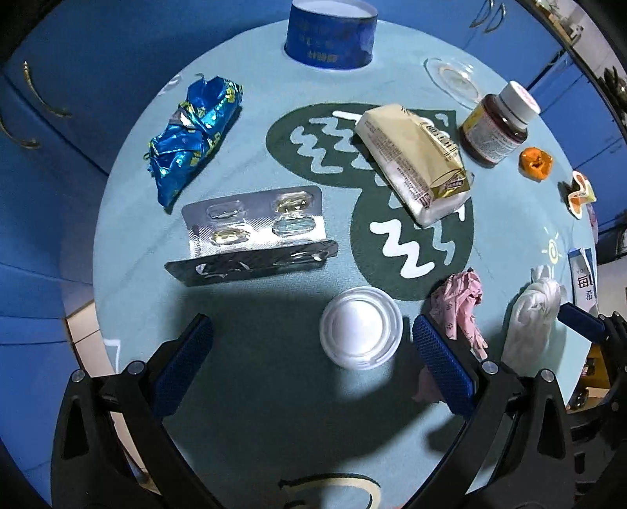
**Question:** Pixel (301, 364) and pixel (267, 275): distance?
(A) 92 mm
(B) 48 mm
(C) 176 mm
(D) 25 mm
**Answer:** B

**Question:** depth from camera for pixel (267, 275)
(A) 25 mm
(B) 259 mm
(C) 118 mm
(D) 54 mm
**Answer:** C

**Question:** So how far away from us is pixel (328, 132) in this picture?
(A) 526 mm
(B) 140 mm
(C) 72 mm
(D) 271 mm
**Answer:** B

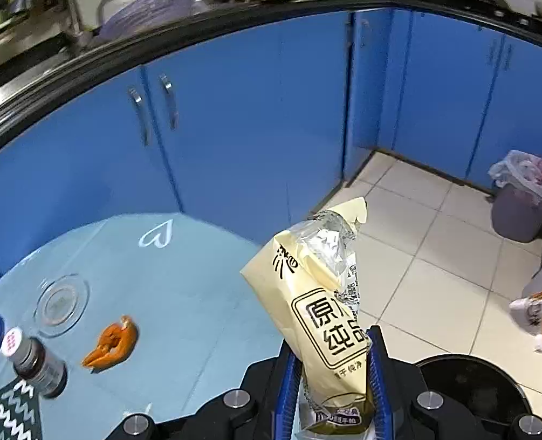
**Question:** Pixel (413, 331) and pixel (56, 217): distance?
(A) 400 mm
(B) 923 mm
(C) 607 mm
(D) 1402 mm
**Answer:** B

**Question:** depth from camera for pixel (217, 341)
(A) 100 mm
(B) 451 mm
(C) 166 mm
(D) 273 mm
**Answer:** D

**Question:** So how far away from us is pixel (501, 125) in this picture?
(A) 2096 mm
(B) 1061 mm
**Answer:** B

